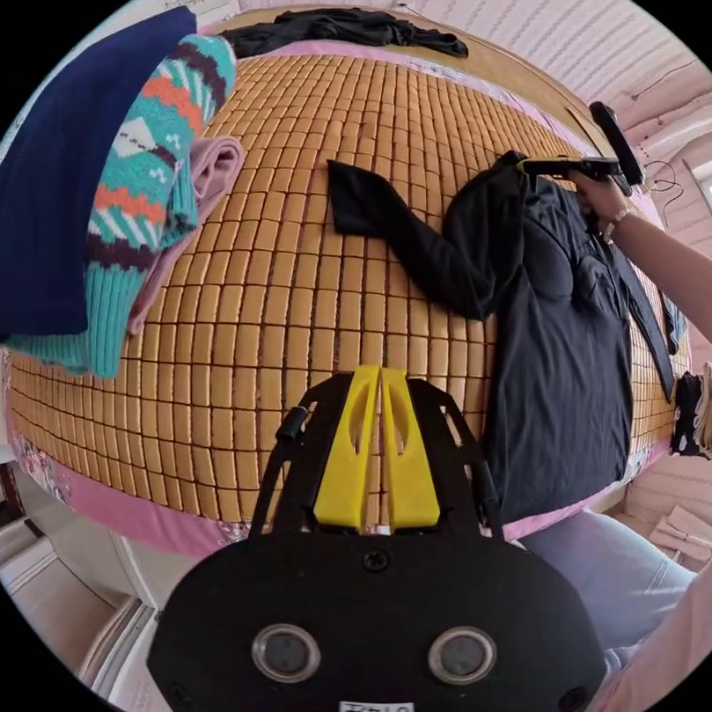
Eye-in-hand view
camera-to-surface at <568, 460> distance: 0.256 meters
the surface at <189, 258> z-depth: 0.229 meters
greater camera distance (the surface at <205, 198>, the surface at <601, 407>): The surface at <601, 407>
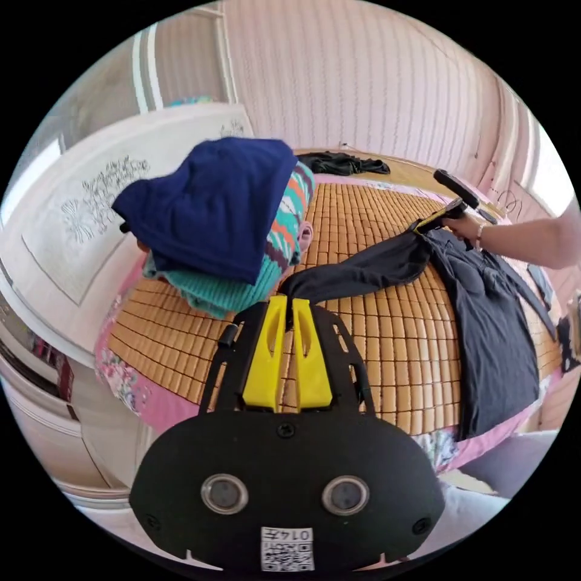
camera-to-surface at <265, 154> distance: 0.226 meters
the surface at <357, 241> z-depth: 0.395 meters
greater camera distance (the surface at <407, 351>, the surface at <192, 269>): The surface at <407, 351>
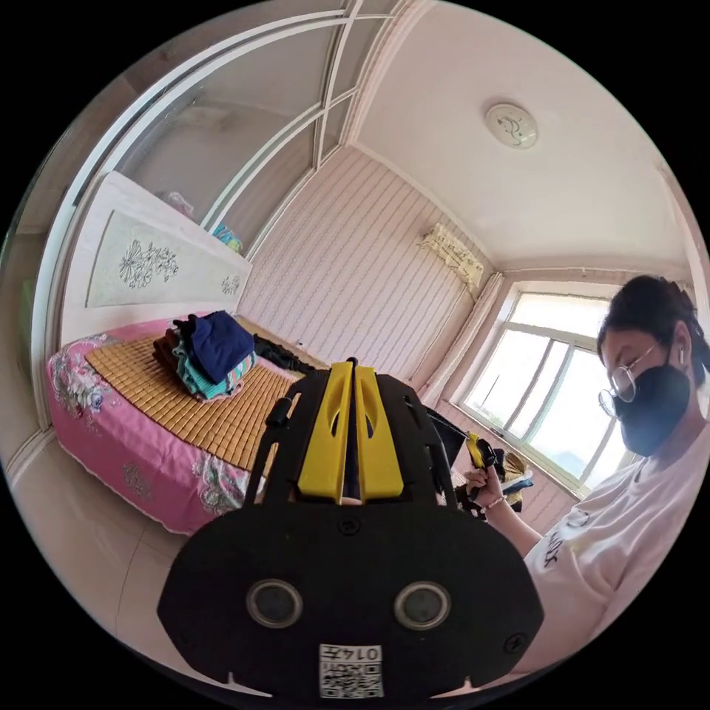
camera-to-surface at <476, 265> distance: 2.342 meters
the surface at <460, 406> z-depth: 2.498 meters
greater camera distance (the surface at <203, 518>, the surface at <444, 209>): The surface at <444, 209>
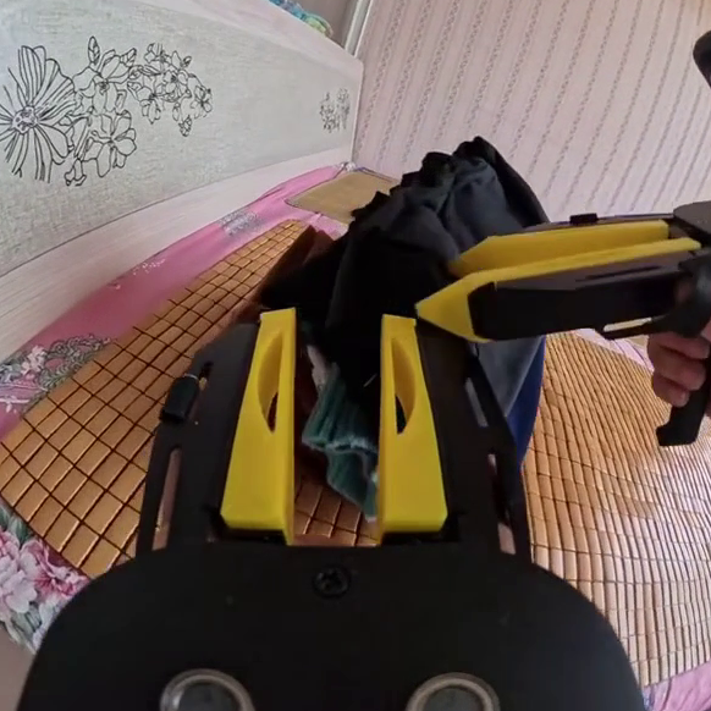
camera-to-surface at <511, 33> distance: 1.056 meters
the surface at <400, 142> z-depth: 1.527 meters
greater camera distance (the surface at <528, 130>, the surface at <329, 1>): The surface at <528, 130>
